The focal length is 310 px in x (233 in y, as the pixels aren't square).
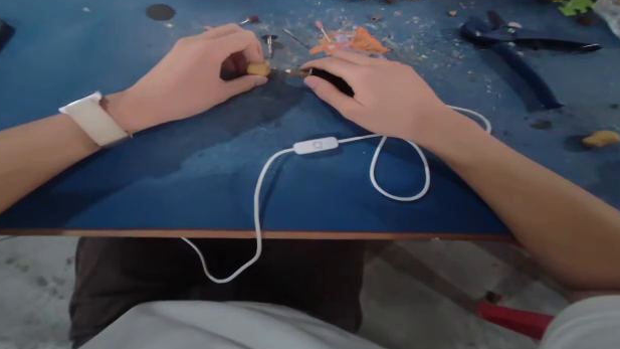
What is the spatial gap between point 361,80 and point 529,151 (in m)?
0.236

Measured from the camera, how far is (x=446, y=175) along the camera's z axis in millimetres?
346

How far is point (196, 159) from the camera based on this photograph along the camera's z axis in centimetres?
29.0

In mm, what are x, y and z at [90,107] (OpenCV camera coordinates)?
(-168, -66, 211)

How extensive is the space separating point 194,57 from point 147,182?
153mm

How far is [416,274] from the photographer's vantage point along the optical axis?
1283mm

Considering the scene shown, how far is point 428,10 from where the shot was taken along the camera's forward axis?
386 mm

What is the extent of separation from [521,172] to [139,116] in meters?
0.330

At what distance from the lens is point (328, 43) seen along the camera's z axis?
339 mm

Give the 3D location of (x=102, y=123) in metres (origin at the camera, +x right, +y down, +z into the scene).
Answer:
(-0.159, -0.050, 0.217)

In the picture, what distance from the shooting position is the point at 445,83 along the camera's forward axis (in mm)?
373

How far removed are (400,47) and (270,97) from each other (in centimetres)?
19.2

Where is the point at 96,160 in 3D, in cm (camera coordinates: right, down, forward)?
(-19.3, -1.6, 26.6)

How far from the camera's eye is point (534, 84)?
1.337 ft

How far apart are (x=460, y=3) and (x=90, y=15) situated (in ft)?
1.594

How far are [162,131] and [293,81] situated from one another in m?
0.153

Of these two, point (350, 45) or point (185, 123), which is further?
point (350, 45)

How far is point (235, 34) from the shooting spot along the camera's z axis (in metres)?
0.238

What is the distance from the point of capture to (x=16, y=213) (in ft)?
0.827
